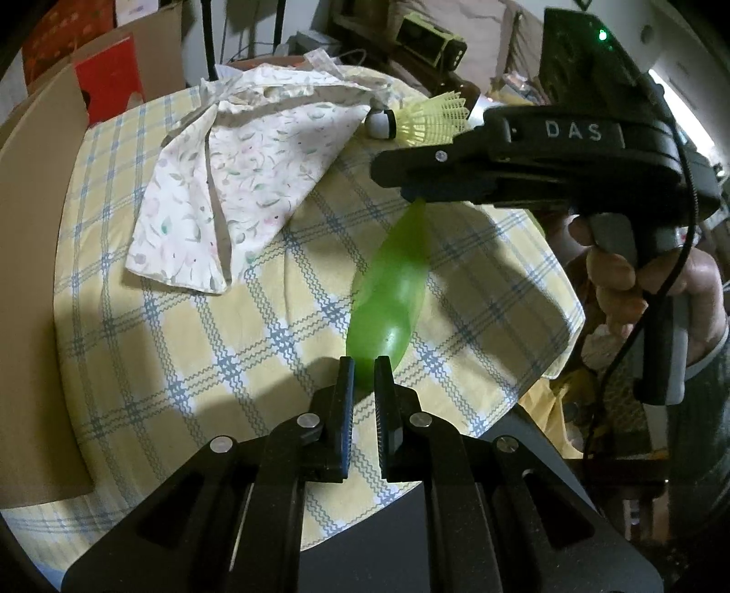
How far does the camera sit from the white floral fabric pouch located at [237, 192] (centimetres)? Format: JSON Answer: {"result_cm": 14.9}
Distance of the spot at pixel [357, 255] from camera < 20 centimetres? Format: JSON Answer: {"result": true}
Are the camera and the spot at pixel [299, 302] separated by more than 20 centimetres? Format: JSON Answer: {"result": false}
